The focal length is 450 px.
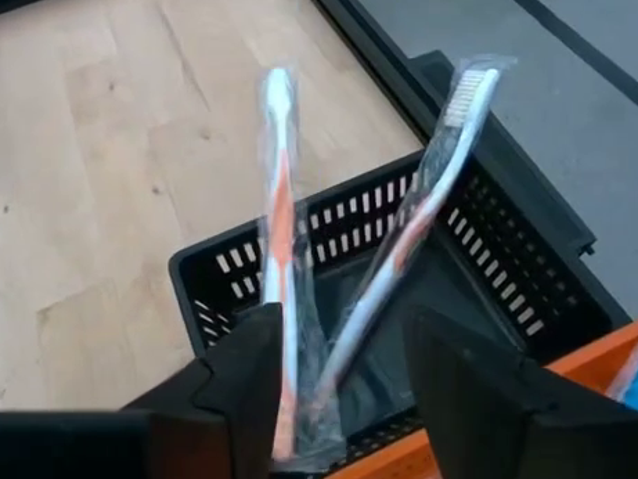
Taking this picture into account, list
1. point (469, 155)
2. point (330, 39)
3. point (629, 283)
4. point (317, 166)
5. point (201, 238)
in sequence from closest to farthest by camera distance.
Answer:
point (469, 155), point (201, 238), point (317, 166), point (330, 39), point (629, 283)

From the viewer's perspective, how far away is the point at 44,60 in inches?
13.88

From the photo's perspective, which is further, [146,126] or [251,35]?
[251,35]

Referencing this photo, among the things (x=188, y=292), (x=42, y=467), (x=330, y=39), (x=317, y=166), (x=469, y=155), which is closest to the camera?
(x=42, y=467)

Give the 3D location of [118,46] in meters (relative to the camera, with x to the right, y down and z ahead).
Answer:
(-0.163, -0.157, 0.356)

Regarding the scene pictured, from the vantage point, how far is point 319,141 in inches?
11.65

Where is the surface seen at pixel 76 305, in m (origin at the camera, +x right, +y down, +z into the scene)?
(-0.138, 0.037, 0.248)

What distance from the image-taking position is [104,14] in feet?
1.237

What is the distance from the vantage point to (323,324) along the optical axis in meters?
0.235

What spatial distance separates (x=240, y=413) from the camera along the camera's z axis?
6.1 centimetres

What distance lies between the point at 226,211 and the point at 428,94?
146 mm

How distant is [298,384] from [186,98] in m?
0.226

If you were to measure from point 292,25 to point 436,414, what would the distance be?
1.113 ft

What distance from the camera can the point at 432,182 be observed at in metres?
0.210

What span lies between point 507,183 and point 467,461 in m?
0.159

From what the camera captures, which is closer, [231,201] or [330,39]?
[231,201]

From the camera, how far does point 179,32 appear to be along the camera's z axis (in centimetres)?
35.9

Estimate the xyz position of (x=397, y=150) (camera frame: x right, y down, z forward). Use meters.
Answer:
(0.050, -0.057, 0.289)

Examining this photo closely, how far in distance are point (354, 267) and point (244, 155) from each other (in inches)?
4.29

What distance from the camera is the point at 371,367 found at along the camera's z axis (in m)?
0.222

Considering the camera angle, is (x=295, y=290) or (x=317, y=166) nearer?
(x=295, y=290)

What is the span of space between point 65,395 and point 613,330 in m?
0.251

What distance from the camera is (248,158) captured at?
29.2 cm
